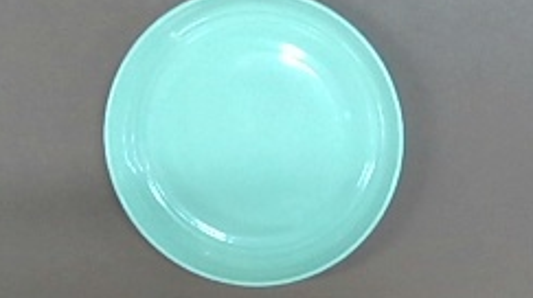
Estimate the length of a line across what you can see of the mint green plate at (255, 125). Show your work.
Physical size ≈ 19.7 cm
Edges: (106, 136), (402, 136)
Apparent size = 402 − 106 = 296 px
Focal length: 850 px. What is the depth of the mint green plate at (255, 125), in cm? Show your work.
Depth = focal length × physical size / apparent size = 850 × 19.7 / 296 = 56.6 cm
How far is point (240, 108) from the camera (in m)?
0.580
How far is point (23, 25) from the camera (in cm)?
57.5
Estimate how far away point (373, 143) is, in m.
0.576
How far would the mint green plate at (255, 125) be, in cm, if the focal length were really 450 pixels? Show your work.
Depth = focal length × physical size / apparent size = 450 × 19.7 / 296 = 29.9 cm
